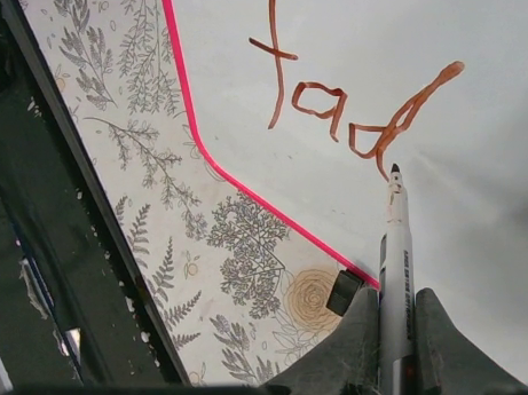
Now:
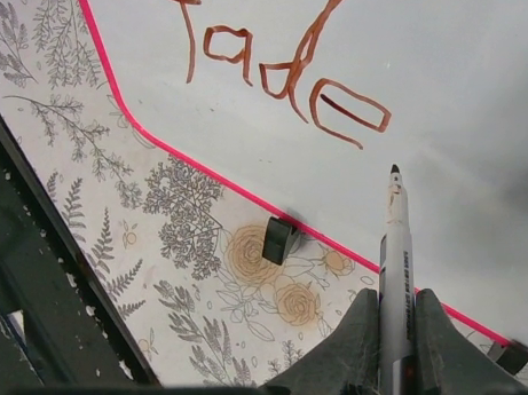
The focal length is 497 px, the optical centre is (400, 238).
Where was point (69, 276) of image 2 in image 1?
[128, 300]
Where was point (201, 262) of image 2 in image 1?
[259, 301]
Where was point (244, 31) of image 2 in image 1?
[339, 91]
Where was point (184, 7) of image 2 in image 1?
[279, 60]
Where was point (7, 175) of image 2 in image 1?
[79, 194]
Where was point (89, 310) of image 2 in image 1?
[144, 337]
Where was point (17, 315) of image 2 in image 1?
[75, 333]
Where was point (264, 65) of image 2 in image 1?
[354, 125]
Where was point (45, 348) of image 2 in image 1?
[98, 370]
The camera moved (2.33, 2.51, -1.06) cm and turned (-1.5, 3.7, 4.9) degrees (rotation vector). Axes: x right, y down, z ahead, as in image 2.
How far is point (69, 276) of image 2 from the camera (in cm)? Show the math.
Same point in image 1: (128, 300)
Lens distortion: small
Corrected for the turn = (128, 300) rotated by (1.5, -3.7, -4.9) degrees = (92, 314)
Shift in y = 314 - 276 = 38 px
Pixels from centre = 314 - 238 = 76 px
Depth = (focal length * move down - pixels from centre * move ahead) / shift = (497 * 2.51 - 76 * (-1.06)) / 38 = (1247.47 - (-80.56)) / 38 = 1328.03 / 38 = 34.9 cm
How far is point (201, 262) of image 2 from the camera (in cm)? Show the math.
Same point in image 1: (259, 301)
Lens distortion: small
Corrected for the turn = (259, 301) rotated by (1.5, -3.7, -4.9) degrees = (230, 302)
Shift in y = 302 - 262 = 40 px
Pixels from centre = 302 - 238 = 64 px
Depth = (focal length * move down - pixels from centre * move ahead) / shift = (497 * 2.51 - 64 * (-1.06)) / 40 = (1247.47 - (-67.84)) / 40 = 1315.31 / 40 = 32.9 cm
